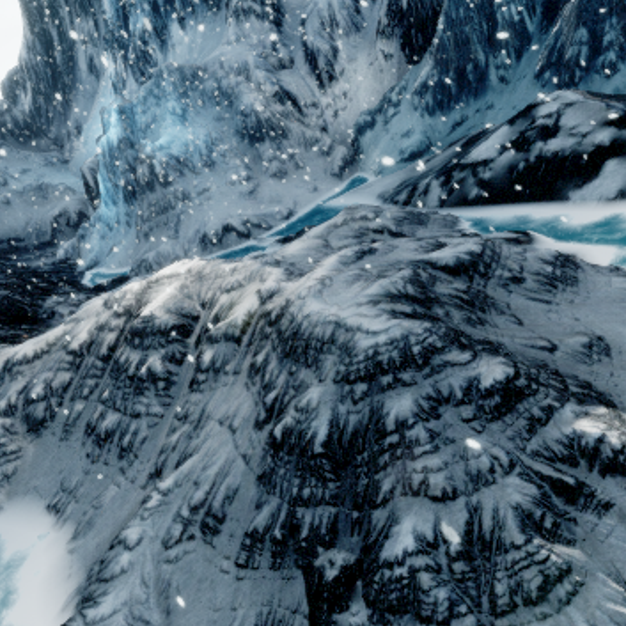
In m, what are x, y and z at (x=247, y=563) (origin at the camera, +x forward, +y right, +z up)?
(4.45, -0.54, -2.06)

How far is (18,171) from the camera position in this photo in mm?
31503

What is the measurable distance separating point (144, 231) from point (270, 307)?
12.0 meters

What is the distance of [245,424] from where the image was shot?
5592mm

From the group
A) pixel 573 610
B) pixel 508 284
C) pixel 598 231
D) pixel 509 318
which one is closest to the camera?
pixel 573 610

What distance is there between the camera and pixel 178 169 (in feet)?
57.4

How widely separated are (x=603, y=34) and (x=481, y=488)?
517 inches

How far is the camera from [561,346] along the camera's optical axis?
17.0ft

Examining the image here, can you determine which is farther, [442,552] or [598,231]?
[598,231]

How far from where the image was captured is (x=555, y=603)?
3.28m

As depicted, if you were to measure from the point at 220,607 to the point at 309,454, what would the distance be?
1.42m

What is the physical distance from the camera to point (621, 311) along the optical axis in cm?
584

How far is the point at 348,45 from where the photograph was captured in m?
19.2

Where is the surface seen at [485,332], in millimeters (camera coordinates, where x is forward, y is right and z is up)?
(5351, 1621, -208)

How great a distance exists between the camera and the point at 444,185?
12.1 m

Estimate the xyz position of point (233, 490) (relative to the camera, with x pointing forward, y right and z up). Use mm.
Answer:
(5043, -729, -1639)

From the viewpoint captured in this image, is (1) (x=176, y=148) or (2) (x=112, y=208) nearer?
(1) (x=176, y=148)

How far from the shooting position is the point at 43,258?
23688mm

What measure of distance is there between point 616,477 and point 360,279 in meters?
3.32

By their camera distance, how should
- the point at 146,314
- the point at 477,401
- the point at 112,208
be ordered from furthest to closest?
the point at 112,208
the point at 146,314
the point at 477,401

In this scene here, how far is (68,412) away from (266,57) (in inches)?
584

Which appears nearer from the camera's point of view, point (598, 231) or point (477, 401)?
point (477, 401)

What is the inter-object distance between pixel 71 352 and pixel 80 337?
0.94 feet
